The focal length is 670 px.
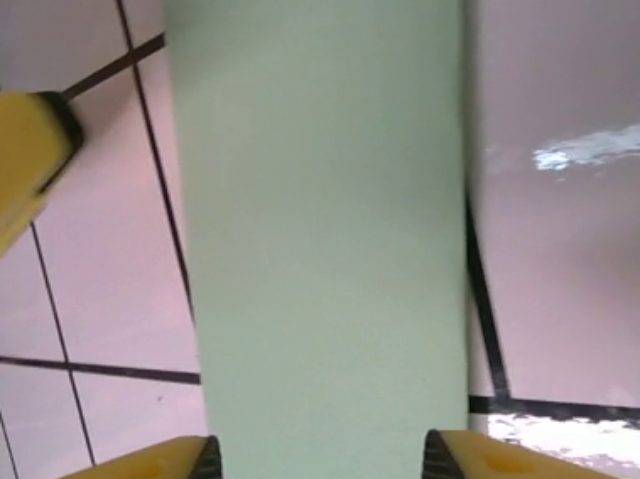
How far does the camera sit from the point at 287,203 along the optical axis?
0.17 meters

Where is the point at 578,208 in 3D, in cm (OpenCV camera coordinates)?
(4.5, -0.5, 11.6)

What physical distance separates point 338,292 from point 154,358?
9.4cm

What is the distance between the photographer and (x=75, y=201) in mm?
239

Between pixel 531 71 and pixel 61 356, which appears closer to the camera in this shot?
pixel 531 71

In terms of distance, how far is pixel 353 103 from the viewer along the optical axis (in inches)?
5.66

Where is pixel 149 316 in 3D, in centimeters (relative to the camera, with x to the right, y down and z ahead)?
(-5.7, 2.5, 22.2)

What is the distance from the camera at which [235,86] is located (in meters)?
0.17

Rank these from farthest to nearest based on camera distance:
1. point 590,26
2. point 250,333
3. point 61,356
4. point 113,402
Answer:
point 61,356 > point 113,402 > point 250,333 > point 590,26

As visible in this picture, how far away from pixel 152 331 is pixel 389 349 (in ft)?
0.33

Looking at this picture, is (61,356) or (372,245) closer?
(372,245)

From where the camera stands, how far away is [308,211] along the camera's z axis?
16.1cm

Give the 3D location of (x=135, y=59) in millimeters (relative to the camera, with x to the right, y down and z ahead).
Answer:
(-55, -53, 195)

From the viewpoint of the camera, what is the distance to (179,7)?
0.578 ft

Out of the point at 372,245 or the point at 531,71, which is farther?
the point at 372,245

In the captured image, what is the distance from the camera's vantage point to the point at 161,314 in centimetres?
21.7

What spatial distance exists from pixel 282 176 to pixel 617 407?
8.9 centimetres

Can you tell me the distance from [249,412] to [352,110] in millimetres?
97

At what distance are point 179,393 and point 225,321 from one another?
43mm

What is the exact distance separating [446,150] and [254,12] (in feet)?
0.20

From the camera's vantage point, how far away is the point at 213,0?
166 millimetres

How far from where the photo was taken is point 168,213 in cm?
20.1

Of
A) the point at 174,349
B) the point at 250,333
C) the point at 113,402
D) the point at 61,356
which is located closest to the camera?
the point at 250,333
